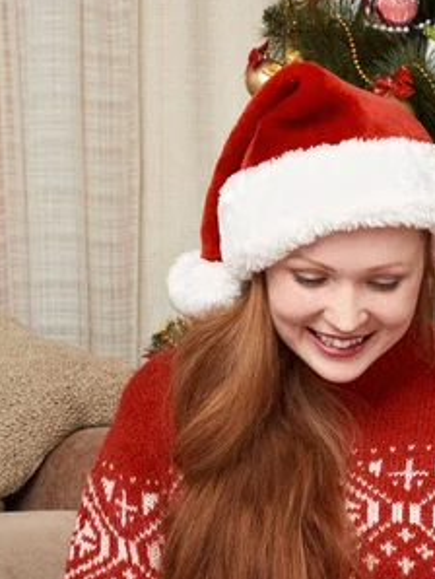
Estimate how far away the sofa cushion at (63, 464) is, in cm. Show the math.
Edge pixels: (107, 427), (37, 511)
Physical span ≈ 14.3 cm
Span in pixels = sqrt((107 - 37)^2 + (511 - 427)^2) = 109 px
Focal length ≈ 2670 px
Distance from the camera = focal length * physical span / span in pixels = 2670 * 14.3 / 109 = 350.3 cm
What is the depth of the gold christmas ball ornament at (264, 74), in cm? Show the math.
Edge pixels: (247, 91), (277, 61)
Physical span ≈ 5.4 cm
Span in pixels = sqrt((277 - 247)^2 + (91 - 61)^2) = 42 px
Distance from the camera = focal length * physical span / span in pixels = 2670 * 5.4 / 42 = 343.3 cm
